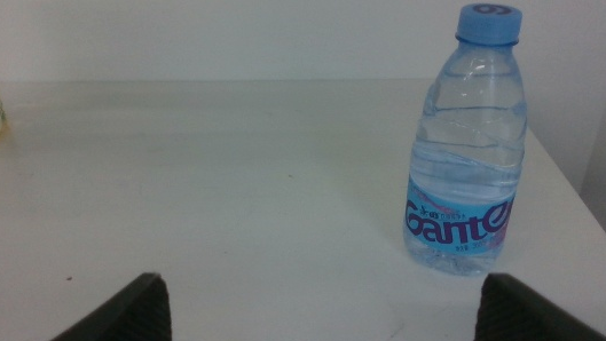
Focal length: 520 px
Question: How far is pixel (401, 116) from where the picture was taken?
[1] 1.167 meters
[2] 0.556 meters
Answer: [2]

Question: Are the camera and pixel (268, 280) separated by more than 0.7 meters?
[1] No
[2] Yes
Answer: [1]

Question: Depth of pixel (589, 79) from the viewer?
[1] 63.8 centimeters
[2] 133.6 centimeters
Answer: [1]

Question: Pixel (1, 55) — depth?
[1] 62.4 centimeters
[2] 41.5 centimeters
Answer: [1]

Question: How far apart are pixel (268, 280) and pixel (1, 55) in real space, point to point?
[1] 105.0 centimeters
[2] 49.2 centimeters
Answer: [2]

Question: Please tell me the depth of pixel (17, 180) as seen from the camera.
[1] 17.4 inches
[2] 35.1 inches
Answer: [1]

